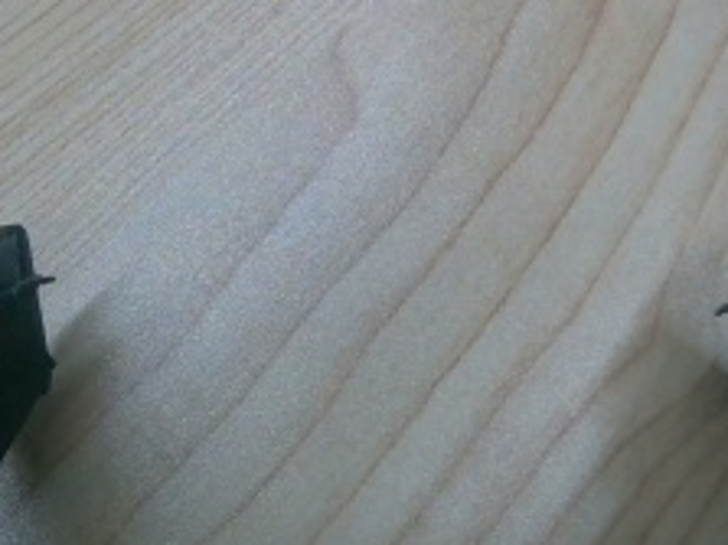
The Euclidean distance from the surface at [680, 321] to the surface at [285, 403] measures 5.6 cm.
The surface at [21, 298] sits 7.8 cm from the camera.
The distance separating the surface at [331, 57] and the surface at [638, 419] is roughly 7.2 cm.
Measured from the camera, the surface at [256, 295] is 10.0 cm away.
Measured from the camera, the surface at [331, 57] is 11.6 cm away.
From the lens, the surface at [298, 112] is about 11.2 cm away.
